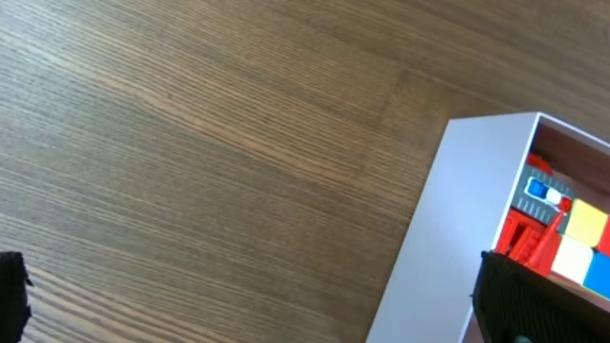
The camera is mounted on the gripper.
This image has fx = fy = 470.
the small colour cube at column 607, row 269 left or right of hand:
Right
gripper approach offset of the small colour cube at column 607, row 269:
15.7 centimetres
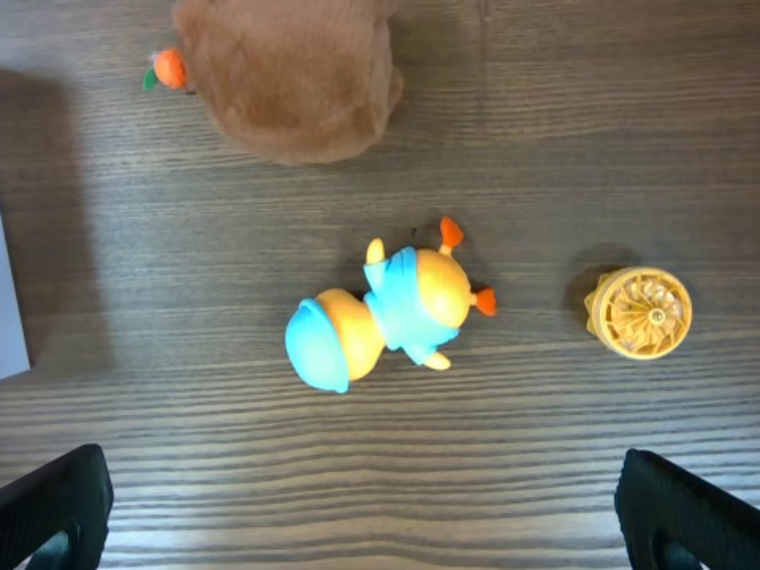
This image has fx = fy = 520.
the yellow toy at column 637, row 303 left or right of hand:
Right
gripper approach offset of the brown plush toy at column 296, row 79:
15.9 centimetres
